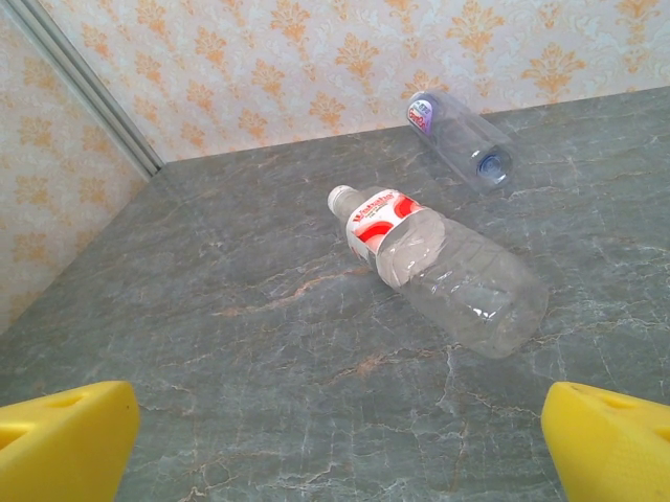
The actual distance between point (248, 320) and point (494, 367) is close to 0.225 metres.
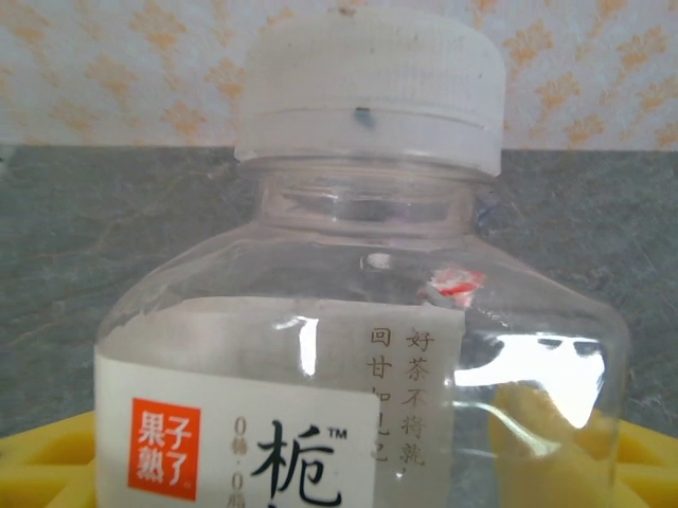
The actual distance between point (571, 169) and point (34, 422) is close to 0.726 metres.
